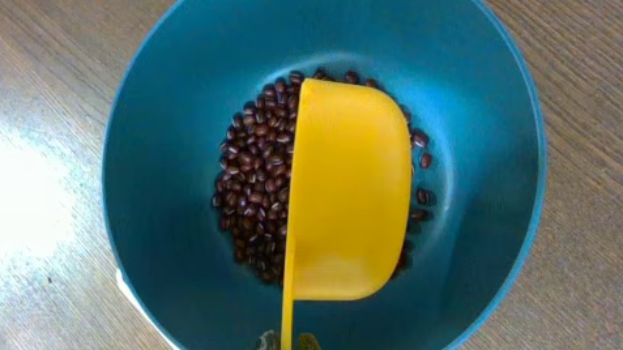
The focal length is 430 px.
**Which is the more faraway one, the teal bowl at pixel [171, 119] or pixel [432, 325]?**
the teal bowl at pixel [171, 119]

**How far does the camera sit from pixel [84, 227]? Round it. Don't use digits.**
twenty-nine centimetres

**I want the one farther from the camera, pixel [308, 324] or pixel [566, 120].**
pixel [566, 120]

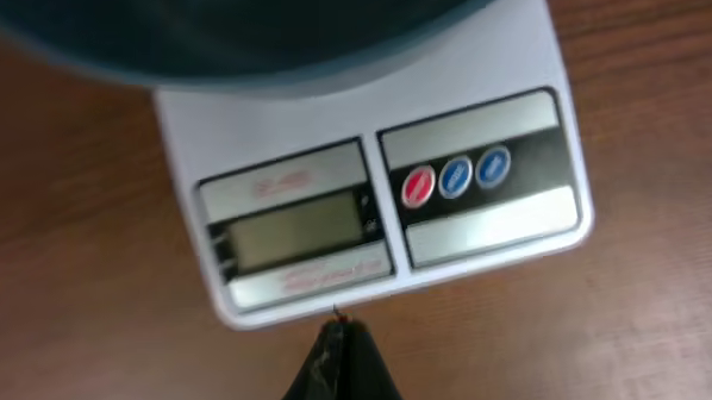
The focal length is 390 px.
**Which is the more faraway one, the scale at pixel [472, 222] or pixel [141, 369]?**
pixel [141, 369]

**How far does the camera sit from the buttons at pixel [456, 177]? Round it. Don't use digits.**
fifteen centimetres

